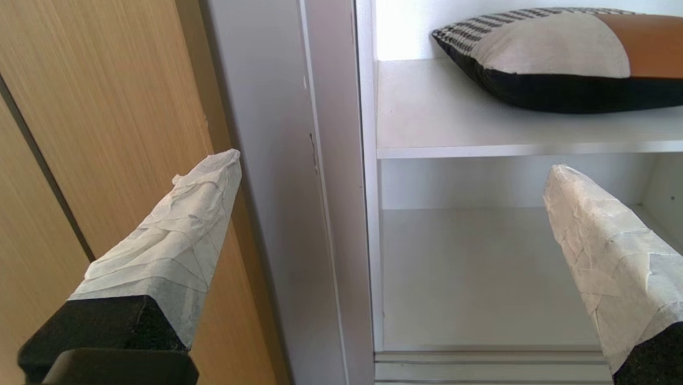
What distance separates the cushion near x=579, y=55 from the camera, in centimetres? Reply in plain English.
The cushion near x=579, y=55 sits 54.2cm from the camera.
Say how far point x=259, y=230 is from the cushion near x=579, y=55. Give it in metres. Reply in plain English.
Measured in 3D, the distance from point x=259, y=230 to the cushion near x=579, y=55 is 0.488m.
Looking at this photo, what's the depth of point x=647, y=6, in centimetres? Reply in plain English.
Point x=647, y=6 lies at roughly 81.8cm from the camera.
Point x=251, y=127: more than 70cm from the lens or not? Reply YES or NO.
NO
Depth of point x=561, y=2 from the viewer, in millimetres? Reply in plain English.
Measured from the camera, point x=561, y=2 is 825mm away.
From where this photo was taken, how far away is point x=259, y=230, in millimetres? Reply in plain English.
From where the picture was taken, point x=259, y=230 is about 495mm away.
